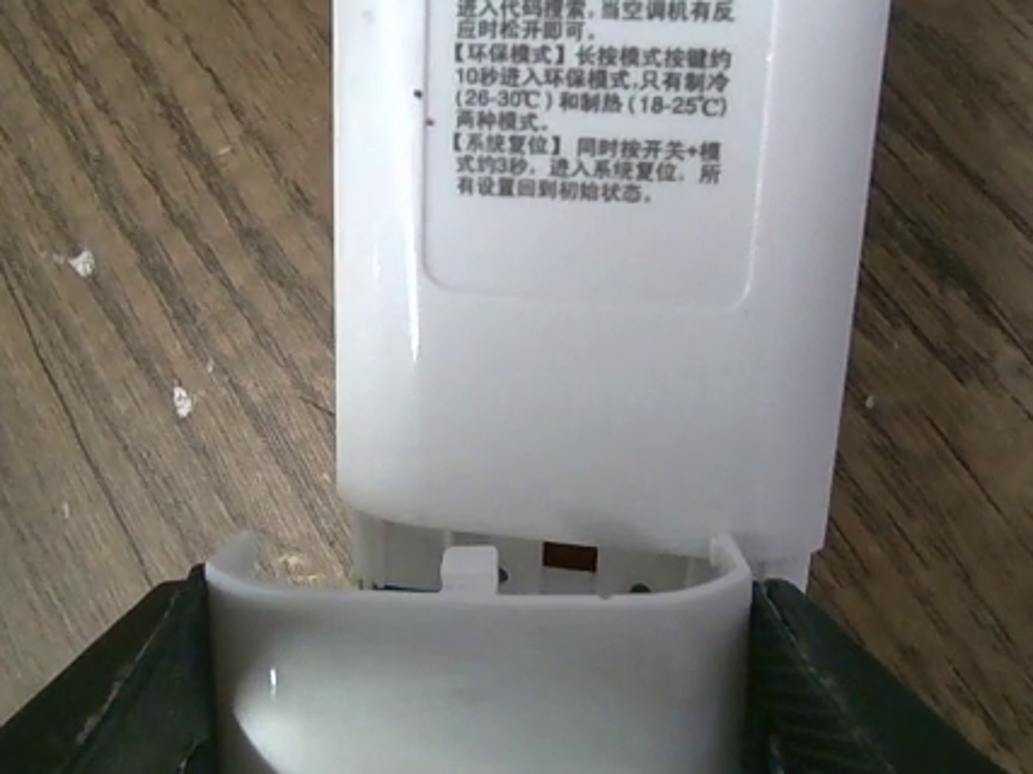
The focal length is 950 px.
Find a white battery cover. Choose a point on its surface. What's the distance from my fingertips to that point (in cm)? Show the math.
Where the fingertips would meet: at (521, 640), depth ≈ 9.5 cm
White battery cover: at (489, 649), depth ≈ 8.2 cm
Ahead = object depth - fingertip depth = 8.2 - 9.5 = -1.3 cm
Right of the fingertips ≈ -0.3 cm
Down from the fingertips ≈ -0.4 cm
Distance = sqrt(ahead^2 + right^2 + down^2) = sqrt((-1.3)^2 + (-0.3)^2 + (-0.4)^2) = 1.4 cm
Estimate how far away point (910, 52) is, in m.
0.12
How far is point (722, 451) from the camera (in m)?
0.09
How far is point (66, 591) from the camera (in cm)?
15.9
